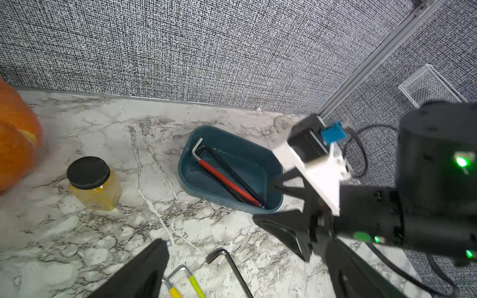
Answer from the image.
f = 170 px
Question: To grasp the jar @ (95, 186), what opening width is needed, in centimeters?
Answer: 9.5

